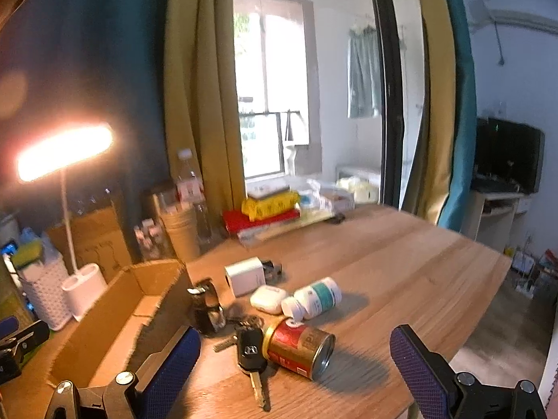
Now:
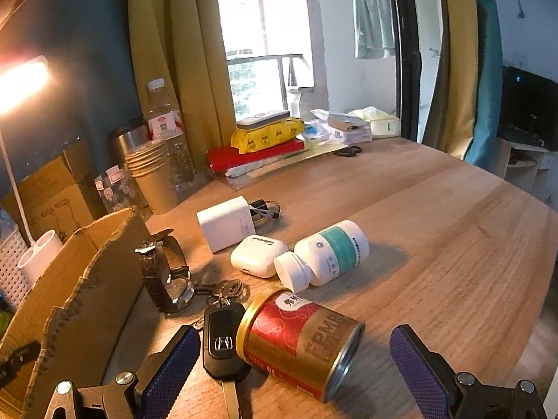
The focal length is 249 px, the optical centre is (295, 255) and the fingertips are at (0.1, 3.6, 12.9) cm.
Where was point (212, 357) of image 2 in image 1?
[244, 358]
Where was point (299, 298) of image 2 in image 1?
[298, 322]
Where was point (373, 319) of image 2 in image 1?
[342, 339]
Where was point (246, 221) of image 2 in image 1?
[260, 276]
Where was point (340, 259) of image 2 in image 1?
[322, 303]
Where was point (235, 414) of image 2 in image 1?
[259, 390]
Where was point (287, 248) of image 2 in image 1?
[288, 295]
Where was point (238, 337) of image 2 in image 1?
[264, 342]
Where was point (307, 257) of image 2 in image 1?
[302, 300]
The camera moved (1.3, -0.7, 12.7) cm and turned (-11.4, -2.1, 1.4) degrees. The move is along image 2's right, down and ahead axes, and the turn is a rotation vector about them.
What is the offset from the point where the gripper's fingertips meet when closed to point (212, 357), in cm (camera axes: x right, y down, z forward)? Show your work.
Same point in image 1: (244, 358)
Lens distortion: significant, but it mostly cancels in the depth
Without the rotation = (244, 358) rotated by (11.4, 2.1, -1.4) degrees = (258, 304)
Parallax in y = 304 − 357 = -53 px
Pixels from centre = 304 − 255 = 49 px
Depth = (focal length × move down − pixels from centre × move ahead) ÷ parallax = (249 × (-0.7) − 49 × 12.7) ÷ (-53) = (-174.3 − 622.3) ÷ (-53) = -796.6 ÷ (-53) = 15.0 cm
Right of the camera ≈ -5.6 cm
Down from the camera ≈ 6.8 cm
From the fingertips = (right, down, depth) − fingertips = (-5.6, 6.8, 15.0) − (0.1, 3.6, 12.9) = (-5.7, 3.2, 2.1) cm
Between the fingers? no
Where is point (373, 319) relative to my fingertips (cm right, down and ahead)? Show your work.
Same point in image 1: (342, 339)
Lens distortion: too large to triangulate
Depth ≈ 18.6 cm
Right of the camera ≈ 6.3 cm
Down from the camera ≈ 5.1 cm
From the fingertips = (right, down, depth) − fingertips = (6.3, 5.1, 18.6) − (0.1, 3.6, 12.9) = (6.2, 1.5, 5.7) cm
Between the fingers? no
